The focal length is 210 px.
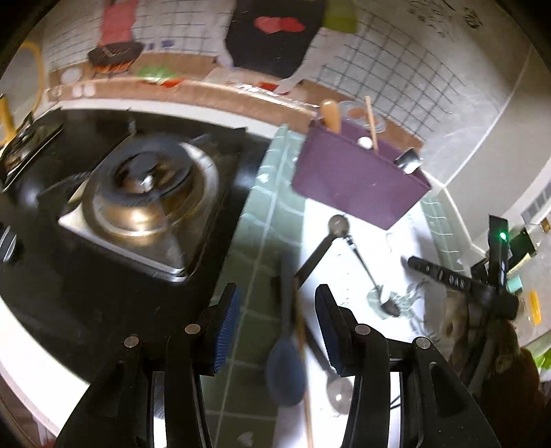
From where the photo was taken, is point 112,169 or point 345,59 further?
point 345,59

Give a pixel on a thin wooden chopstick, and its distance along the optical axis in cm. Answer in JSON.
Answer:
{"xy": [303, 362], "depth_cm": 16.6}

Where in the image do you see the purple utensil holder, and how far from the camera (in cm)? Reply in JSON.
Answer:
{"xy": [358, 186], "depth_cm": 26.0}

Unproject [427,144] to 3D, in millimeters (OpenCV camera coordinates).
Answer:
(349, -205, 367)

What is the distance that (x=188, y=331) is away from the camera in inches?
2.84

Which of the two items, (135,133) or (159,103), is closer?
(135,133)

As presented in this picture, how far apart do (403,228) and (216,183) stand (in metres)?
0.322

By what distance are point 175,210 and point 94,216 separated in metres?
0.103

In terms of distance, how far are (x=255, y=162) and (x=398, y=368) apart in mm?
292

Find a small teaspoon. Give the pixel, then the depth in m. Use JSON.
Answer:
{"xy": [389, 307], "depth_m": 0.231}

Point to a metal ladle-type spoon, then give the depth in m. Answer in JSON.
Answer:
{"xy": [339, 226], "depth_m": 0.282}

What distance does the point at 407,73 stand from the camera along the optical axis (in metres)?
0.260

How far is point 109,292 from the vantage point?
5.60 inches

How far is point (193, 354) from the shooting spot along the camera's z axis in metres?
0.063

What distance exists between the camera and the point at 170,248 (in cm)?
18.2

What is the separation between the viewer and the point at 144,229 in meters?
0.186

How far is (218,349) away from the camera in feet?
0.225

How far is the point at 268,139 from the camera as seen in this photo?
348 millimetres

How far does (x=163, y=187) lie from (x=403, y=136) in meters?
0.466

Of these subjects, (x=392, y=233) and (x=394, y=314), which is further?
(x=392, y=233)

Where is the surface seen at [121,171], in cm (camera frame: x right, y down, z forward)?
(-18.2, -7.2, 19.0)

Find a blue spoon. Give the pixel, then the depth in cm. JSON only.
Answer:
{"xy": [286, 376], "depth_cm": 14.4}
